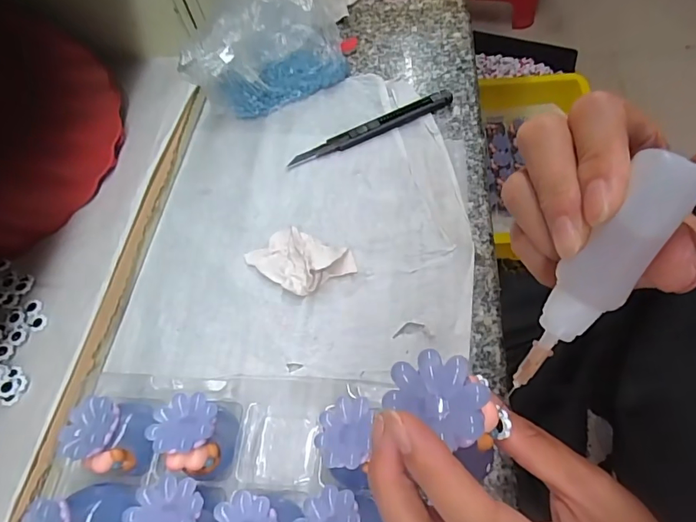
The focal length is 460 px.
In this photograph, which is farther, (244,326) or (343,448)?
(244,326)

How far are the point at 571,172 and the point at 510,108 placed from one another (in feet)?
3.463

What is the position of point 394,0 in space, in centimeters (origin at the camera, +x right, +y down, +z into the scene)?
(5.8, -32.0, 56.0)

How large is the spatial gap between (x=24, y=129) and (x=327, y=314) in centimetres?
28.7

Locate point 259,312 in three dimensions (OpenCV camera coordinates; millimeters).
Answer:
(-63, 38, 341)

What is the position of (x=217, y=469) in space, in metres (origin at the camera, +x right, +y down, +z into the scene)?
(-0.074, 0.120, 0.271)

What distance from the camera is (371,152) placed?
16.06 inches

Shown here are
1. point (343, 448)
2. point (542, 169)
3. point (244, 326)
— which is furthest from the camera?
point (244, 326)

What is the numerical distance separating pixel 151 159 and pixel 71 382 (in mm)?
188

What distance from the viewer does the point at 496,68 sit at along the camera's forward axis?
1776mm

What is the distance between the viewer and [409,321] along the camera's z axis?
1.063 feet

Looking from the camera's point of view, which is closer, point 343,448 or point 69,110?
point 343,448

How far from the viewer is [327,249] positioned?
1.125 feet

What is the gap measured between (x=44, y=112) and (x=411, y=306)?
0.326m

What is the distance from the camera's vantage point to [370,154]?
40.8 centimetres

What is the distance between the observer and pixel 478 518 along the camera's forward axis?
0.127 metres

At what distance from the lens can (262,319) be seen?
0.338m

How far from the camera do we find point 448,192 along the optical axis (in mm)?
381

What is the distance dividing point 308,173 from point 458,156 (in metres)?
0.135

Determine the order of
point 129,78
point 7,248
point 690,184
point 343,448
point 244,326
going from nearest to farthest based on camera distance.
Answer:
1. point 690,184
2. point 343,448
3. point 244,326
4. point 7,248
5. point 129,78

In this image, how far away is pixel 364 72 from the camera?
477 mm

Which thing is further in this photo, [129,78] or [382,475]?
[129,78]

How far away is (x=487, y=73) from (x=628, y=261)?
6.178 feet
